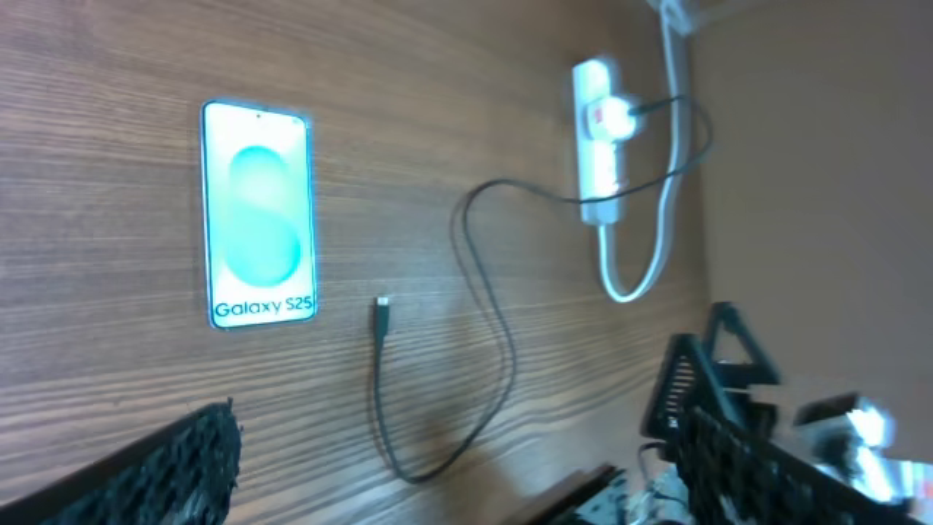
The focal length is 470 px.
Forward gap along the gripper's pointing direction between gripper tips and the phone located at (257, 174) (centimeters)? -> 24.0 cm.
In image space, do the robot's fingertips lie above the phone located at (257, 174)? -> No.
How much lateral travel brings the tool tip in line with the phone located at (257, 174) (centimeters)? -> Left 14.1 cm.
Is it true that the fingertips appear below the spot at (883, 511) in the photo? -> No.
